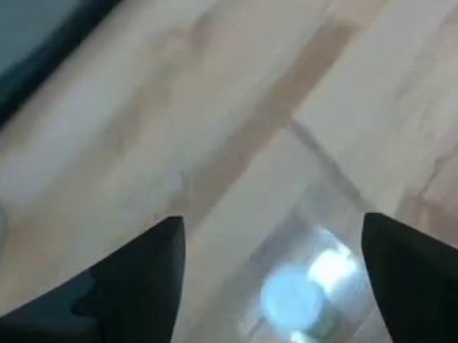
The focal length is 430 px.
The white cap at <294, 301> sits 6.9 inches from the camera.
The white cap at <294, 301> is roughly 1.1 inches across.
